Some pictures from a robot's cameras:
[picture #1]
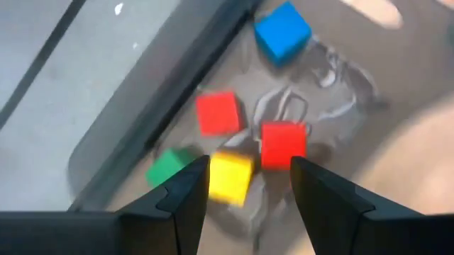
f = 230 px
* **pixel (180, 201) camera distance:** 6.5 centimetres
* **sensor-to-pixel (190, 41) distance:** 18.5 centimetres
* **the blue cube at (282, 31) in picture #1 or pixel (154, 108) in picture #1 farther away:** pixel (154, 108) in picture #1
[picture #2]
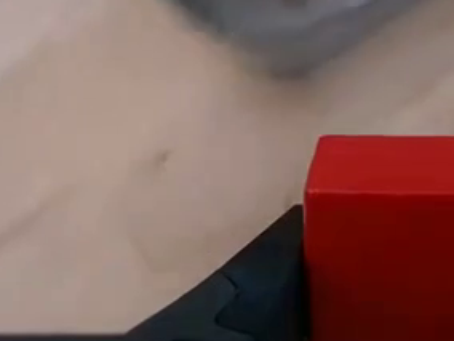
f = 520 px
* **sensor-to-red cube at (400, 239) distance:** 7.5 centimetres
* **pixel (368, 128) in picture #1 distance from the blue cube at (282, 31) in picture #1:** 10.1 centimetres
